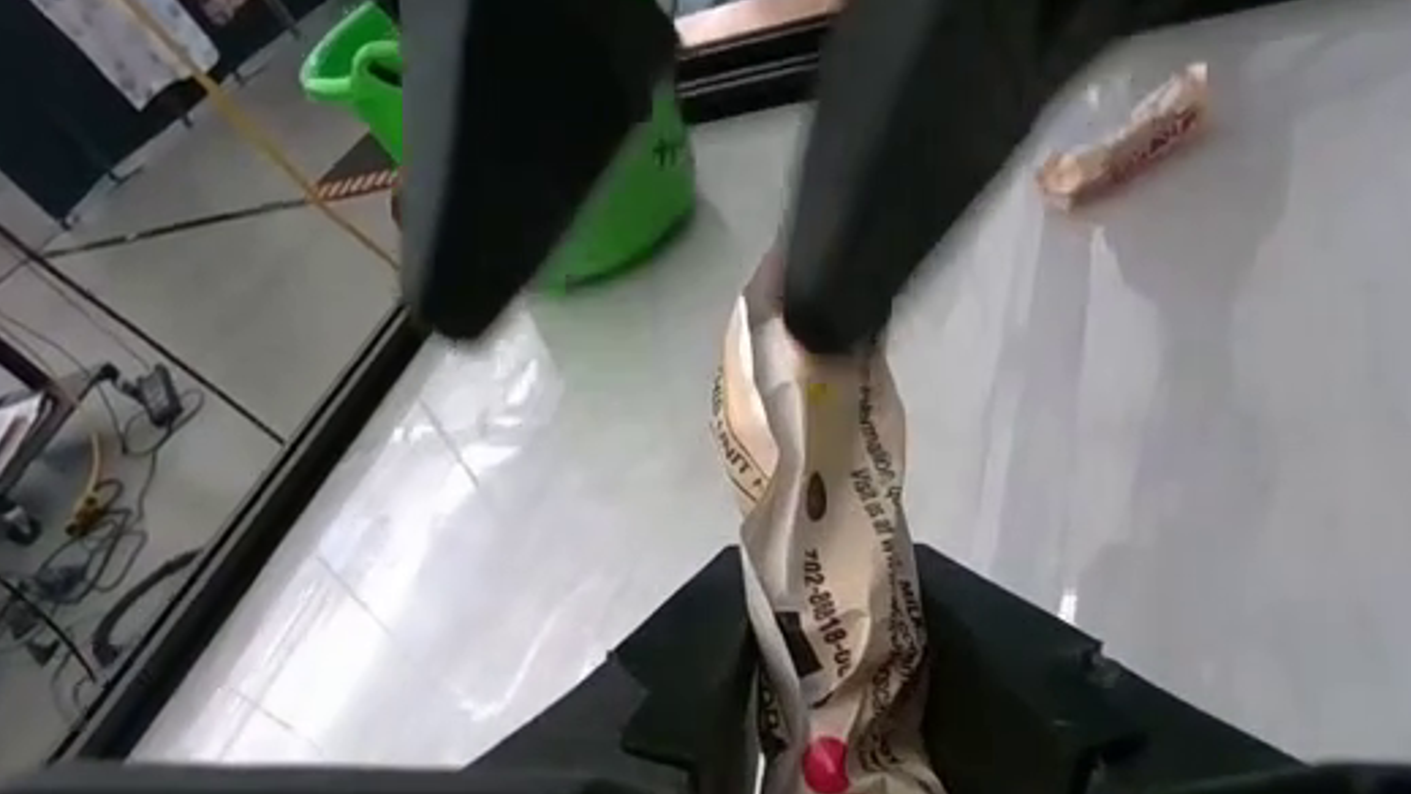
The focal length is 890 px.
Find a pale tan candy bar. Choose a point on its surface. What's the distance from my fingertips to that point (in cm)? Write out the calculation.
Where the fingertips would meet: at (828, 601), depth ≈ 11.0 cm
Pale tan candy bar: at (1099, 167), depth ≈ 33.6 cm
Forward = object depth - fingertip depth = 33.6 - 11.0 = 22.6 cm
Right of the fingertips ≈ 12.5 cm
Down from the fingertips ≈ -12.6 cm
Straight-line distance = √(forward² + right² + down²) = √(22.6² + 12.5² + (-12.6)²) = 28.7 cm
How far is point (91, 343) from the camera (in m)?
2.914
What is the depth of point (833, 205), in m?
0.076
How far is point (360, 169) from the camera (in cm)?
324.4
